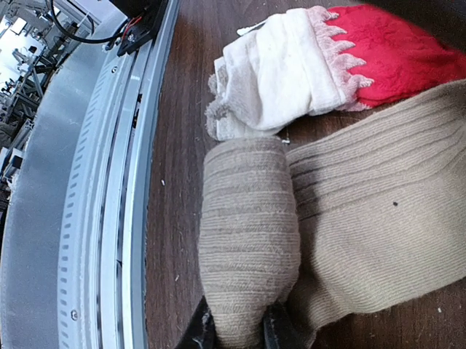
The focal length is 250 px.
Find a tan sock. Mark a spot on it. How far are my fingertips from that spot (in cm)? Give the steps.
Where the fingertips would meet: pixel (240, 305), depth ≈ 9.2 cm
Tan sock: pixel (251, 248), depth ≈ 7.1 cm
Forward = object depth - fingertip depth = 7.1 - 9.2 = -2.1 cm
Right of the fingertips ≈ 0.3 cm
Down from the fingertips ≈ -3.2 cm
Total distance = √(forward² + right² + down²) = √((-2.1)² + 0.3² + (-3.2)²) = 3.8 cm
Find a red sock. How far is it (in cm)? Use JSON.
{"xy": [397, 51], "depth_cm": 9.3}
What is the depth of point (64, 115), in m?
0.318
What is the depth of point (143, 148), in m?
0.171
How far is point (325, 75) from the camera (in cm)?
10.3
